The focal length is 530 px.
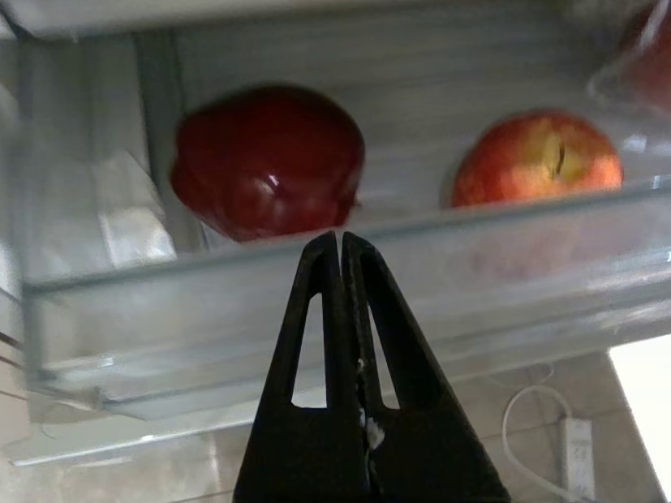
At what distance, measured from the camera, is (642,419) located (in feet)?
3.894

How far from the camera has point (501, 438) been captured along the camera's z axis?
111.7 centimetres

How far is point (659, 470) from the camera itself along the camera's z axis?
1137 mm

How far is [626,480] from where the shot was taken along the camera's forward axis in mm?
1120

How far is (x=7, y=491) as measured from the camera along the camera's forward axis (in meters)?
0.920

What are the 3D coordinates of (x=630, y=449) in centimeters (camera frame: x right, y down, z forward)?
(61.7, 41.9, 115.0)

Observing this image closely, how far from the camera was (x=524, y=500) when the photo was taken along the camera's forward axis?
3.452 feet

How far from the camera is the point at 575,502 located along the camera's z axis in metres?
1.081

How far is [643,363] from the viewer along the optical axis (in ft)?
4.095

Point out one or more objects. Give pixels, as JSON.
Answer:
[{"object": "dark red apple", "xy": [268, 161]}, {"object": "clear drawer", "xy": [260, 297]}, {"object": "red-yellow apple", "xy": [535, 158]}]
